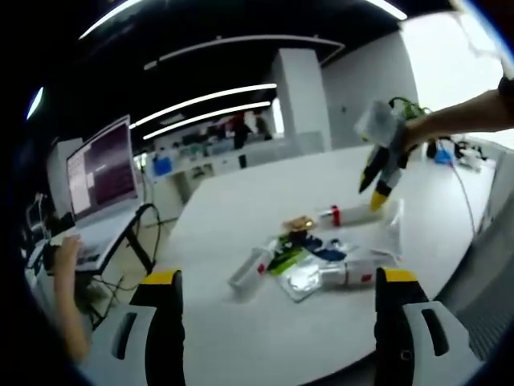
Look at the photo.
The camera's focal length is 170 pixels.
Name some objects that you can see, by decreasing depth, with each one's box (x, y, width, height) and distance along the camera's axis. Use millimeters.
blue box: [153, 157, 20, 19]; 2307 mm
white plastic bottle: [319, 204, 64, 24]; 342 mm
clear plastic bag: [381, 199, 24, 62]; 275 mm
white plastic bottle: [320, 257, 72, 29]; 196 mm

